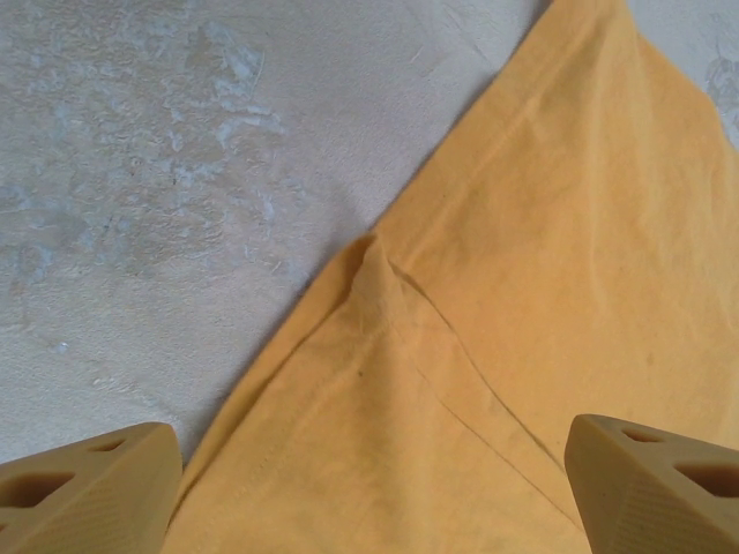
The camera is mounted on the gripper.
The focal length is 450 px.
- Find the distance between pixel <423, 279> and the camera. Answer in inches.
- 7.7 inches
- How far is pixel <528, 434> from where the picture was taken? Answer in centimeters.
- 23.3 centimeters
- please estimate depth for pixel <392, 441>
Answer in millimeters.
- 194 millimeters
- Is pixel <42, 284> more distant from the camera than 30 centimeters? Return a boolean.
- false
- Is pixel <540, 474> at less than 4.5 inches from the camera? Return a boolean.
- false
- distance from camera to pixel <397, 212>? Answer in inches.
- 7.4 inches
